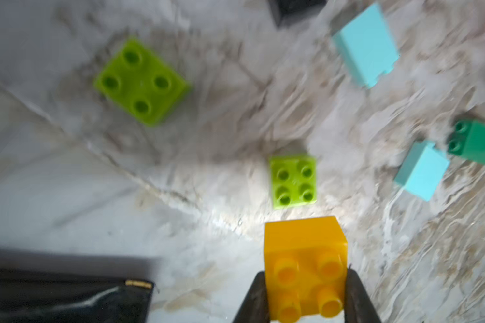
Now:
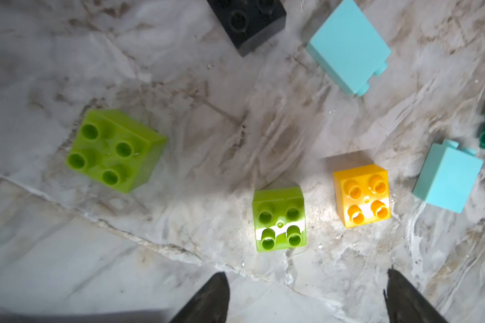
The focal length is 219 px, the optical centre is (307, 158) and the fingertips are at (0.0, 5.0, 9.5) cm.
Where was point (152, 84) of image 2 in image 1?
[189, 31]
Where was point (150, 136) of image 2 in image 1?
[182, 78]
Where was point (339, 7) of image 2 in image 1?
[366, 10]
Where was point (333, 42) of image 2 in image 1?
[357, 37]
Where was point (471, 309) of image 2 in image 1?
[421, 289]
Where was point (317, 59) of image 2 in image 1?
[340, 49]
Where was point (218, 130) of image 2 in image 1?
[243, 90]
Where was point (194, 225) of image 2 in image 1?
[200, 176]
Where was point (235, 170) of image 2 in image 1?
[250, 131]
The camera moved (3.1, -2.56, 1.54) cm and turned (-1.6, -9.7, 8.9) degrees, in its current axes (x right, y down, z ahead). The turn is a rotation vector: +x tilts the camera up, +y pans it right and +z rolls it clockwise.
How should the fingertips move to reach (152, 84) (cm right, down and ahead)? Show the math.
Match in image 1: (189, 31)
Lens distortion: small
With the camera's turn undone = (189, 31) rotated by (1.6, 9.7, -8.9) degrees = (215, 49)
Disparity in x = 215 - 152 = 63 px
Pixels from centre = 215 - 307 = -92 px
Depth = (focal length * move right - pixels from centre * move ahead) / disparity = (219 * 3.1 - (-92) * 1.54) / 63 = (678.9 - (-141.68)) / 63 = 820.58 / 63 = 13.0 cm
Right of the camera ≈ -9.2 cm
Down from the camera ≈ -4.1 cm
From the fingertips = (right, down, depth) - fingertips = (-9.2, -4.1, 13.0) - (0.0, 5.0, 9.5) = (-9.2, -9.1, 3.5) cm
Is that point where the fingertips would close? no
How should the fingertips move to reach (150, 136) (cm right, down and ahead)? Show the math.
Match in image 1: (182, 78)
Lens distortion: small
With the camera's turn undone = (182, 78) rotated by (1.6, 9.7, -8.9) degrees = (216, 94)
Disparity in x = 216 - 150 = 66 px
Pixels from centre = 216 - 307 = -91 px
Depth = (focal length * move right - pixels from centre * move ahead) / disparity = (219 * 3.1 - (-91) * 1.54) / 66 = (678.9 - (-140.14)) / 66 = 819.04 / 66 = 12.4 cm
Right of the camera = (x - centre x) * depth / focal length = (150 - 307) * 12.4 / 219 = -8.9 cm
Down from the camera = (y - centre y) * depth / focal length = (136 - 158) * 12.4 / 219 = -1.2 cm
From the fingertips = (right, down, depth) - fingertips = (-8.9, -1.2, 12.4) - (0.0, 5.0, 9.5) = (-8.9, -6.2, 2.9) cm
Is that point where the fingertips would close? no
